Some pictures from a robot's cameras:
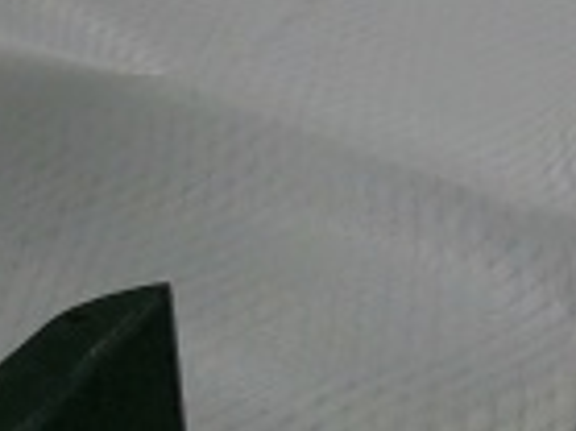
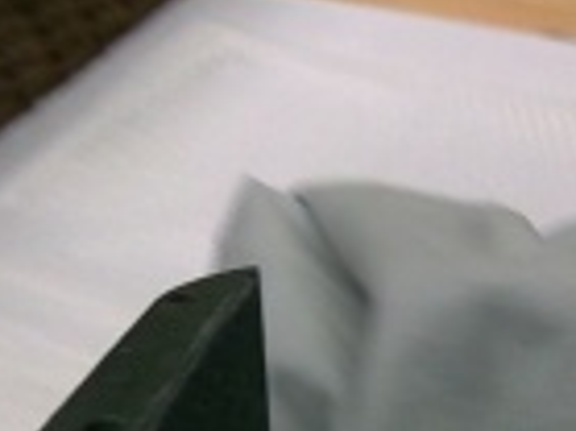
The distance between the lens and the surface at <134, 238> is 35 cm.
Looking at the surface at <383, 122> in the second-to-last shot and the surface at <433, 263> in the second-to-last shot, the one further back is the surface at <383, 122> in the second-to-last shot.
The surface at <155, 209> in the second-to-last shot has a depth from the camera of 24 cm.
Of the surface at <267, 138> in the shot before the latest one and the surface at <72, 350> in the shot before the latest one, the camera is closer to the surface at <72, 350> in the shot before the latest one.
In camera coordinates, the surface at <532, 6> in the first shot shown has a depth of 29 cm.
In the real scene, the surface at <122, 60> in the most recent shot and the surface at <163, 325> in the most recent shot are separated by 38 cm, point to point.
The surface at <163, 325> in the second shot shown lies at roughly 9 cm from the camera.
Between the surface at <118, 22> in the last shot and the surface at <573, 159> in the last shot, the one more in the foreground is the surface at <573, 159> in the last shot.
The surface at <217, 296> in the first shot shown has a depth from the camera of 22 cm.
